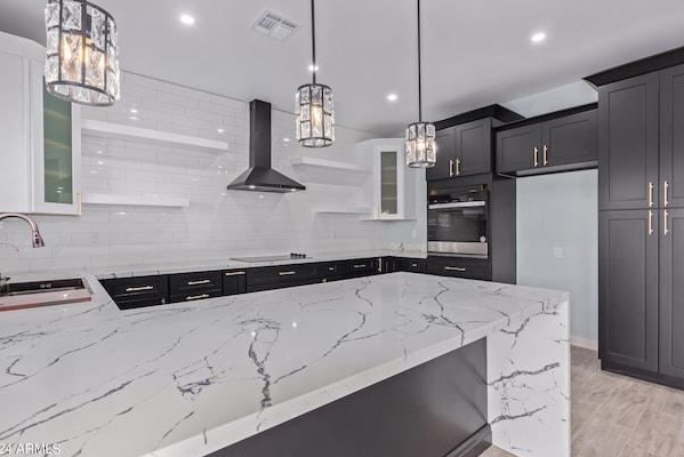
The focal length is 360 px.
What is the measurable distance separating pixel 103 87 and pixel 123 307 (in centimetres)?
217

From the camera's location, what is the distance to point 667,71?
2638 mm

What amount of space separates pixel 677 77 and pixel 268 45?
2995 mm

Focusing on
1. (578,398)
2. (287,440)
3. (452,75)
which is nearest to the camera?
(287,440)

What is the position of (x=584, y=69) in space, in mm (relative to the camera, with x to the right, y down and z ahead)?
(2064, -1358, 3040)

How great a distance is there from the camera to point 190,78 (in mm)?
3234

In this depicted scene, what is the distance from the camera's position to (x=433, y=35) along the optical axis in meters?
2.52

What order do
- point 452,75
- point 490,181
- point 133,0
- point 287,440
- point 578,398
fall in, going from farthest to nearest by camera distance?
point 490,181 > point 452,75 > point 578,398 > point 133,0 > point 287,440

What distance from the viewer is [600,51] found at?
274 cm

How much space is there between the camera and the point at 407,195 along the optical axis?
15.4ft

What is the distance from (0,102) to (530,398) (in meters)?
3.46

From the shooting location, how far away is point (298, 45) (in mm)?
2646

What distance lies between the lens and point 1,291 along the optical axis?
2075 mm

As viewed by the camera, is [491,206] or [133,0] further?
[491,206]

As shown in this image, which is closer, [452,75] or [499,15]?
[499,15]

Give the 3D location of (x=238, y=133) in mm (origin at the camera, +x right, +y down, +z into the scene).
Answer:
(-1094, -1006, 3807)

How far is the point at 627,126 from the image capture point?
9.26 ft

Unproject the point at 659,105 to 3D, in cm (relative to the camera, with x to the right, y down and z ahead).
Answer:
(238, -92, 267)

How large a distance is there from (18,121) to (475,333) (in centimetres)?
286

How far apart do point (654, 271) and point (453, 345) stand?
2613 millimetres

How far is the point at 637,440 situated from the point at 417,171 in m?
3.48

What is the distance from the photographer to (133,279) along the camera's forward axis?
276 cm

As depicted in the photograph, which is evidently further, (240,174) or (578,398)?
(240,174)
